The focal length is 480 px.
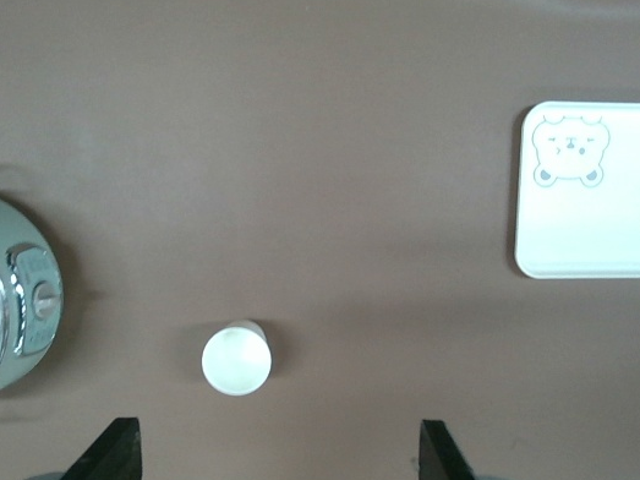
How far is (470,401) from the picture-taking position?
633mm

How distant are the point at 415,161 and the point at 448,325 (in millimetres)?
218

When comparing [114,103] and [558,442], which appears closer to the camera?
[114,103]

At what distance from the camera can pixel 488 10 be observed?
1.970 ft

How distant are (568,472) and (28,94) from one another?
2.827ft

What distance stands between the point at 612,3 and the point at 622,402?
0.52m

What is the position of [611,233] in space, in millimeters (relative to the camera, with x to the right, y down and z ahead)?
(383, -8, 629)

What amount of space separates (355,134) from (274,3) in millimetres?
182

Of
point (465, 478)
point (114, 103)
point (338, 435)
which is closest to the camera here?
point (465, 478)

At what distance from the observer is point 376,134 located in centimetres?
60.0

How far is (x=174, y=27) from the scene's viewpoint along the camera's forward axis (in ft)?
1.88

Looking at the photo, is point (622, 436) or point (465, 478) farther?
point (622, 436)

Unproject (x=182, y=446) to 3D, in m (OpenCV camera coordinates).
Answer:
(-0.182, 0.274, 0.609)

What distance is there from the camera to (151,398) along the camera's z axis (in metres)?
0.60

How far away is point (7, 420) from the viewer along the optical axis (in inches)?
23.25

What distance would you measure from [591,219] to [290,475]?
0.52 metres

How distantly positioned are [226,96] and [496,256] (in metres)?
0.40

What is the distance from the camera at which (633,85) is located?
62.0 cm

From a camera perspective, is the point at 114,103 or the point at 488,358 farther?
the point at 488,358

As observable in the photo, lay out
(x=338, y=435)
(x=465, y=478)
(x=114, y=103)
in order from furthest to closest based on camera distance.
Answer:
(x=338, y=435) → (x=114, y=103) → (x=465, y=478)

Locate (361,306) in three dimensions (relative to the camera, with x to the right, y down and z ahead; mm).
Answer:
(54, 87, 613)

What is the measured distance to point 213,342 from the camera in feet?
1.69

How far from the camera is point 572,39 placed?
0.61m
